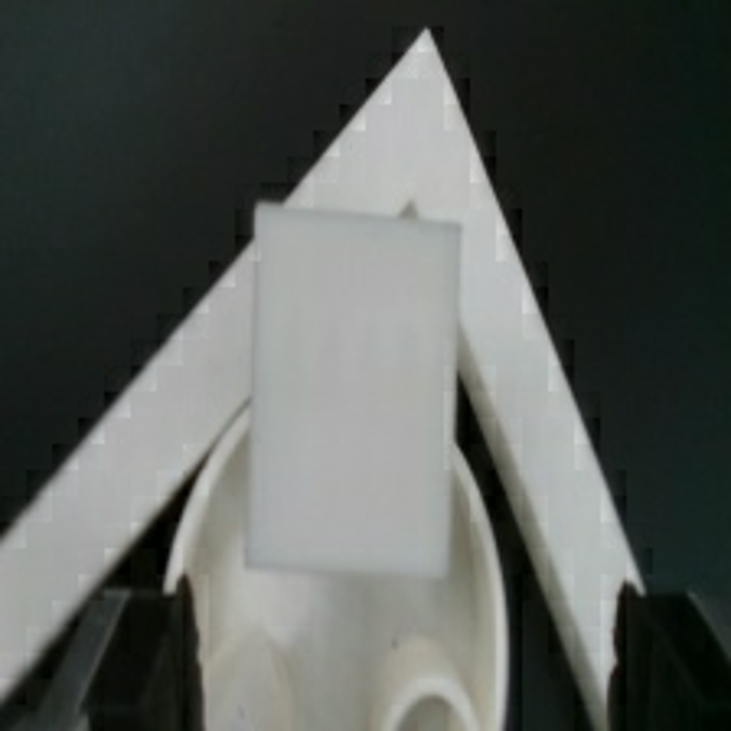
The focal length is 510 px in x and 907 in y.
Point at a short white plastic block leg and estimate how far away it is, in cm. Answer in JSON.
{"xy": [357, 314], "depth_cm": 8.8}
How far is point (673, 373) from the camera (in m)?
0.19
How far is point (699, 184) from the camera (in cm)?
18.5
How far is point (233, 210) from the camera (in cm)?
17.2
